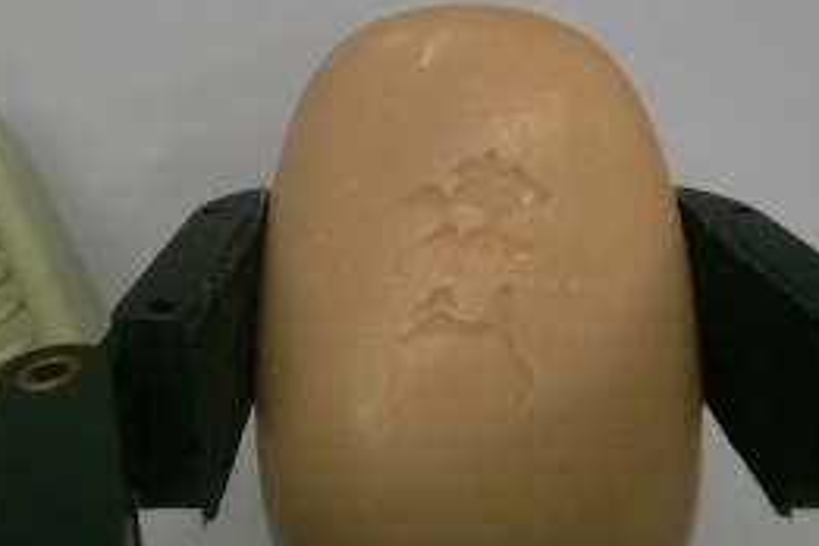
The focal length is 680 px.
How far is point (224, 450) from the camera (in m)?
0.074
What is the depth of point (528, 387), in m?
0.070
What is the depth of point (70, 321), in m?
0.143
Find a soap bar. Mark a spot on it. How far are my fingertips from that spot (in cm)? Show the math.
Where the fingertips would meet: at (453, 243), depth ≈ 11.4 cm
Soap bar: at (481, 374), depth ≈ 7.0 cm
Forward = object depth − fingertip depth = 7.0 − 11.4 = -4.4 cm
Right of the fingertips ≈ -0.1 cm
Down from the fingertips ≈ 1.1 cm
Total distance = √(forward² + right² + down²) = √((-4.4)² + (-0.1)² + 1.1²) = 4.5 cm
